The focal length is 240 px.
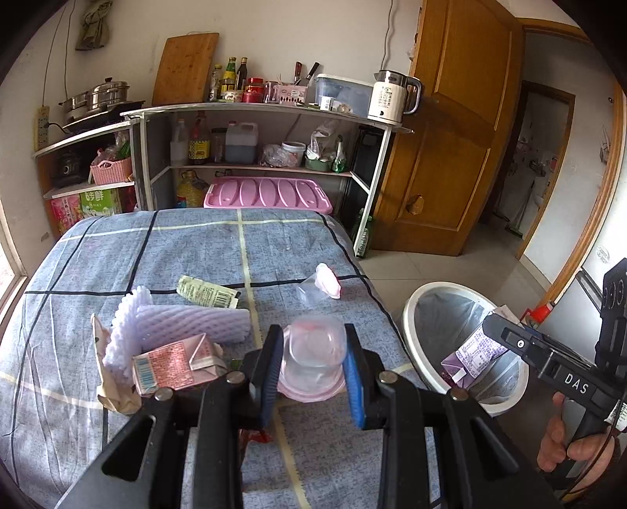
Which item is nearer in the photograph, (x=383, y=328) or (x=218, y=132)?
(x=383, y=328)

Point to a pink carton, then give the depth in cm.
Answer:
(172,366), 14.6 cm

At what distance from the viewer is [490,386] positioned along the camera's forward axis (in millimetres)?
302

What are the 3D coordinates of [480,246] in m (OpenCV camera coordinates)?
(1.566, -0.211, 1.803)

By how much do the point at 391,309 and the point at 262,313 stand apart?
89.3cm

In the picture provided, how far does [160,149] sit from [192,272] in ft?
3.169

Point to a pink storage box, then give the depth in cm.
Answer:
[269, 192], 101.0 cm

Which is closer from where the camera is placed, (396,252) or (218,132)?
(218,132)

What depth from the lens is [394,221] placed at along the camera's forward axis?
1282 mm

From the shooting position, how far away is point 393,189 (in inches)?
45.79

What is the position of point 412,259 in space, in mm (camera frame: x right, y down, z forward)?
(624, -64, 1382)

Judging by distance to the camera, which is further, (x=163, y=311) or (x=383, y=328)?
(x=383, y=328)

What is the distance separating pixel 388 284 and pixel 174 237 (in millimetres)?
1032

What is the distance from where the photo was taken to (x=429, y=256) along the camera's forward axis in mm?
1456

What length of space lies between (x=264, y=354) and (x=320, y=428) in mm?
135

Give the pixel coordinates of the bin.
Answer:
(415, 297)

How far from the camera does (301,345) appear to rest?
0.386 ft

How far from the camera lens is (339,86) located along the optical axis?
874 mm

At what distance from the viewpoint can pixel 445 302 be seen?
375 mm

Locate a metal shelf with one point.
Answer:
[250,114]

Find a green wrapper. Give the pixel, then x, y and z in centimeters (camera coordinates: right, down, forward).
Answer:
(206, 292), at (-11.7, 2.6, 25.5)

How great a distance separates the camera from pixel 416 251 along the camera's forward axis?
144.1cm

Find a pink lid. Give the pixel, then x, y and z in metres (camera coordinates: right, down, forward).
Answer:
[321, 283], at (0.015, 0.018, 0.302)
